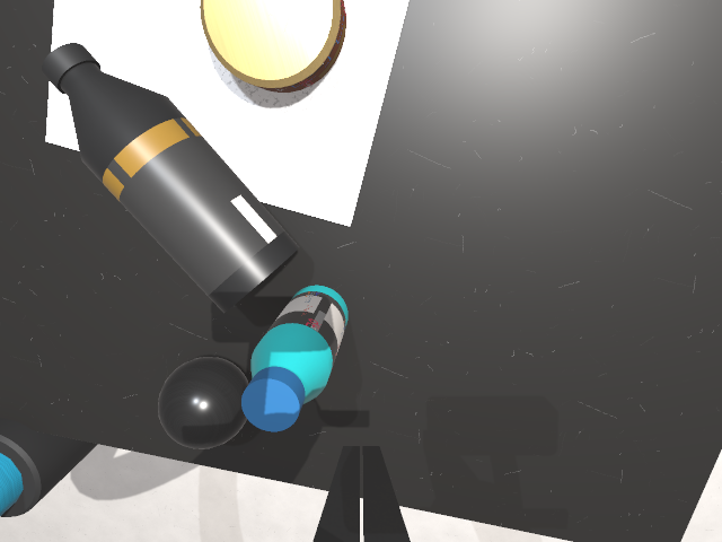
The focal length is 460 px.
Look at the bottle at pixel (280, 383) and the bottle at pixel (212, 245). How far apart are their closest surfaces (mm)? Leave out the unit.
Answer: 25
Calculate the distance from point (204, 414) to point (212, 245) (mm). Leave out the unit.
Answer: 121
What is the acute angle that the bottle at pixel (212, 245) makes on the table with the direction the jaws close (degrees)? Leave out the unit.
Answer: 50
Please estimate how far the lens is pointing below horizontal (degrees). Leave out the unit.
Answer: 74
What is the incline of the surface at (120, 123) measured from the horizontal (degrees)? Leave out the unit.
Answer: 23
